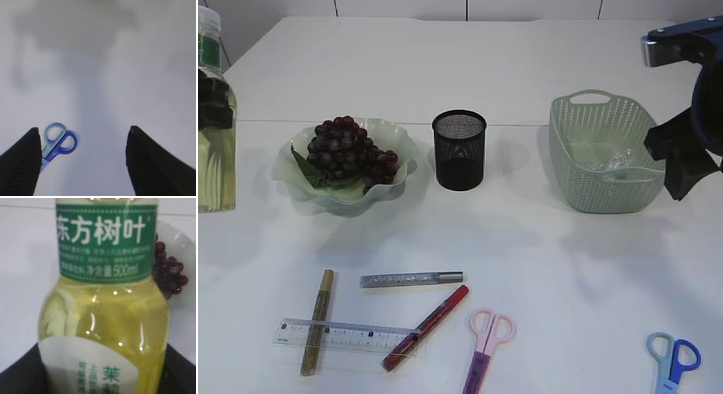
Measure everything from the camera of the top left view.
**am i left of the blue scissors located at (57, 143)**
No

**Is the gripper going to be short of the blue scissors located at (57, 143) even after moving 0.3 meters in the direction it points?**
No

